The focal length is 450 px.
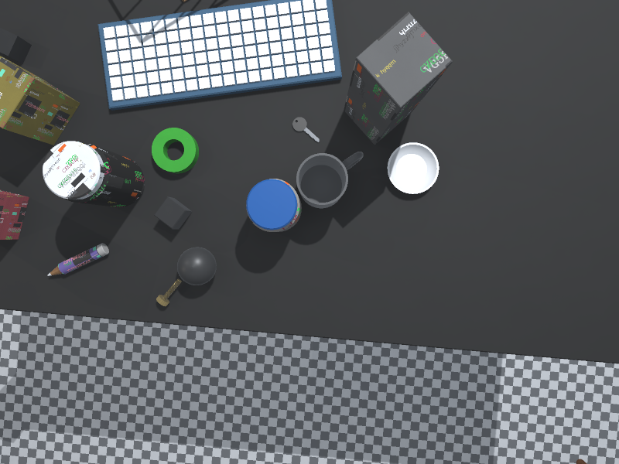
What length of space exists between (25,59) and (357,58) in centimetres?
54.4

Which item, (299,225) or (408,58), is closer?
(408,58)

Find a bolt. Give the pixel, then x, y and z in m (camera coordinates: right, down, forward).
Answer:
(164,298), at (-0.221, 0.101, 0.679)

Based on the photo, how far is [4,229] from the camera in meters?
0.657

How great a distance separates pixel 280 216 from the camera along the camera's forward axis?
0.583 meters

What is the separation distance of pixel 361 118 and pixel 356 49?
0.426ft

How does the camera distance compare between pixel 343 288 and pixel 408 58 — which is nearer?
pixel 408 58

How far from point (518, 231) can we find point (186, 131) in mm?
529

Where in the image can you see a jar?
[273,206]

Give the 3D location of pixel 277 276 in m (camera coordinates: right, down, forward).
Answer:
(-0.050, 0.069, 0.689)

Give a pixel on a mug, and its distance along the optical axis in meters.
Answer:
(324, 178), 0.684 meters

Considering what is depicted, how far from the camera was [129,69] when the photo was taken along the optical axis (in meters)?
0.674

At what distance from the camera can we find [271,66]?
0.674 metres

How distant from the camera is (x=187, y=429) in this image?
155.5 centimetres

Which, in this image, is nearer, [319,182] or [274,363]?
[319,182]

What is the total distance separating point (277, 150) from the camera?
2.259ft

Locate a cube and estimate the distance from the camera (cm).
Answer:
[13,46], 66.2 cm

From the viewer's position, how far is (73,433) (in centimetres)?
156.1

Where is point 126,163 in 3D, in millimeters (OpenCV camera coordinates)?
(-260, -97, 634)

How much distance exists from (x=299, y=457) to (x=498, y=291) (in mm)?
1155

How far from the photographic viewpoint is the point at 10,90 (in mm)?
578
